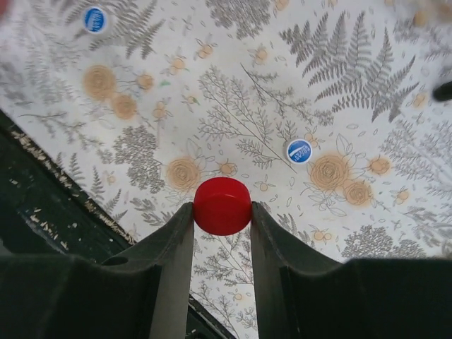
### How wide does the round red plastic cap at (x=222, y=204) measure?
About 29 mm.

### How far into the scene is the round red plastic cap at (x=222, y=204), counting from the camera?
About 137 mm.

